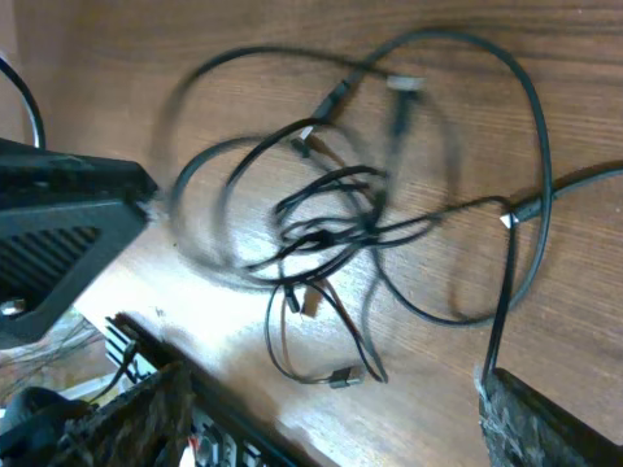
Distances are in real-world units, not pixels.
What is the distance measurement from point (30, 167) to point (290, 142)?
0.20 m

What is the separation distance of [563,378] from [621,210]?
0.301 ft

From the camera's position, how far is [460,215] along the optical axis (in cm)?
24.0

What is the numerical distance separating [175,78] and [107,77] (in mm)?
159

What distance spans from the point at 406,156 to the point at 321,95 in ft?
0.27

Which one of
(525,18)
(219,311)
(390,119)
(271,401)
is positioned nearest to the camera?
(525,18)

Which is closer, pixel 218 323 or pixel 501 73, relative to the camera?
pixel 501 73

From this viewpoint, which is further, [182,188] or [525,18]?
[182,188]

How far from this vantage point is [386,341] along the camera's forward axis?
290 mm

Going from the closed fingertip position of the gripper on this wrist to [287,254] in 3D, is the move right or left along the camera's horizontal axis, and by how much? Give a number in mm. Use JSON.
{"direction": "left", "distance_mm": 25}

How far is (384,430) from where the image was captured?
0.30m

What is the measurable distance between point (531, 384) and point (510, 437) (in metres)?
0.17

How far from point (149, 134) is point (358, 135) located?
0.943 feet

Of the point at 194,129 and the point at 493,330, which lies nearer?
the point at 493,330

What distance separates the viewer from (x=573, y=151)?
0.19m

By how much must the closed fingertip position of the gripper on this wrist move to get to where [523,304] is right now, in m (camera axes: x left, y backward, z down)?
(-0.109, -0.126, 0.004)

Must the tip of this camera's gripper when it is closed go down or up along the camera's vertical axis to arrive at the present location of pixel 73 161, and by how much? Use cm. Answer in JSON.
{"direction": "up", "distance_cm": 6.1}

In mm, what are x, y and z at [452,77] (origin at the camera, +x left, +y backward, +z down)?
(-79, -231, -88)

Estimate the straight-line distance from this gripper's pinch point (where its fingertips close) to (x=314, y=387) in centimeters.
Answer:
26.9

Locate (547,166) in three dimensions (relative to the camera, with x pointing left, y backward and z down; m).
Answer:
(-0.118, -0.203, -0.034)

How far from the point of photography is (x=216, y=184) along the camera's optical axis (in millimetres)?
402

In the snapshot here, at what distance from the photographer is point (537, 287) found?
0.704ft

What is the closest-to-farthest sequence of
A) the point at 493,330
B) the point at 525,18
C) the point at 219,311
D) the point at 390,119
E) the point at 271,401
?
the point at 525,18
the point at 493,330
the point at 390,119
the point at 271,401
the point at 219,311

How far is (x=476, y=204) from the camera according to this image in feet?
0.76

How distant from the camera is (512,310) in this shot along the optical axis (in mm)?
226

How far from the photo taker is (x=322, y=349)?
1.098 feet

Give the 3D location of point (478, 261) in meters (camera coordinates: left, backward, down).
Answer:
(-0.096, -0.236, 0.016)
